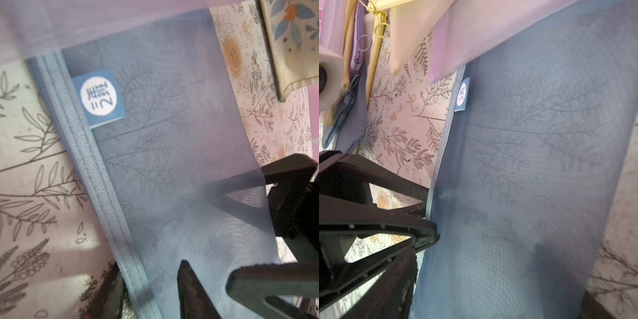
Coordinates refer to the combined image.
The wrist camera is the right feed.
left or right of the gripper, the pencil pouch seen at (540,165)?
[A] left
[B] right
B
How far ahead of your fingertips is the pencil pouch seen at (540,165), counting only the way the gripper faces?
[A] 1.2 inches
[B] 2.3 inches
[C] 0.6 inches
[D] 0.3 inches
A
